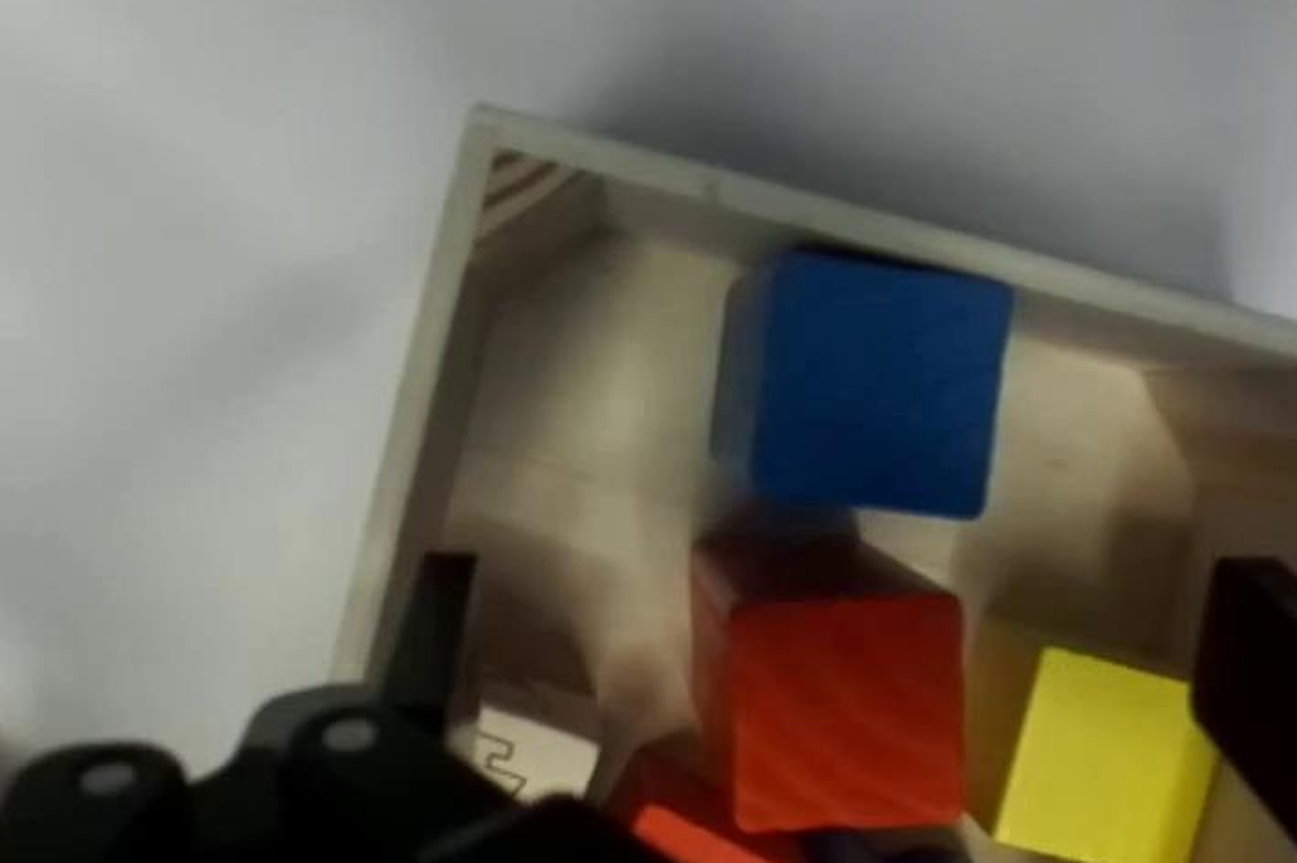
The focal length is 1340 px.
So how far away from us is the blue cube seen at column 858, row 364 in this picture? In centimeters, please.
In this image, the depth of the blue cube seen at column 858, row 364 is roughly 17.1 centimeters.
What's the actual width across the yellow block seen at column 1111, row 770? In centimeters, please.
For the yellow block seen at column 1111, row 770, the width is 2.9 centimeters.
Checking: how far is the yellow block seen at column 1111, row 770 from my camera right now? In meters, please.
The yellow block seen at column 1111, row 770 sits 0.202 meters from the camera.
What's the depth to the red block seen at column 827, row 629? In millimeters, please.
The red block seen at column 827, row 629 has a depth from the camera of 169 millimeters.
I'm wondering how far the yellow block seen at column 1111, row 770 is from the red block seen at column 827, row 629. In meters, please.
The actual distance between the red block seen at column 827, row 629 and the yellow block seen at column 1111, row 770 is close to 0.064 meters.
